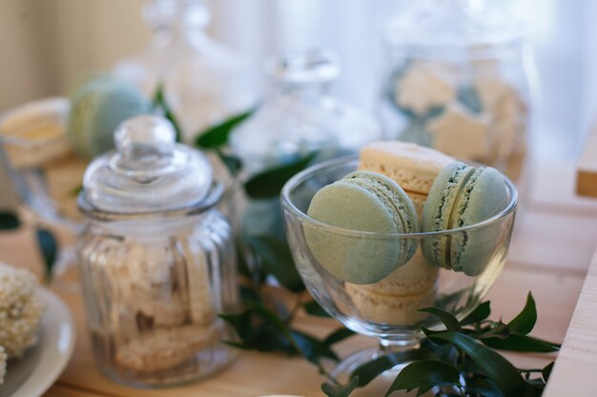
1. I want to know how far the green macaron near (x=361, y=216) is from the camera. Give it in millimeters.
484 millimeters
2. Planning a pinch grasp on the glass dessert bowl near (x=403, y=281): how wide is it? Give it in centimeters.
9.1 centimeters
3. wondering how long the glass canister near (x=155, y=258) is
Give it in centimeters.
12.6 centimeters
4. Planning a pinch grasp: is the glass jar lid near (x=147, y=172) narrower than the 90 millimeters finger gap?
yes
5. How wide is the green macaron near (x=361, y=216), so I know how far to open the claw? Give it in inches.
1.8 inches
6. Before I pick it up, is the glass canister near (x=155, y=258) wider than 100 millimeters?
no
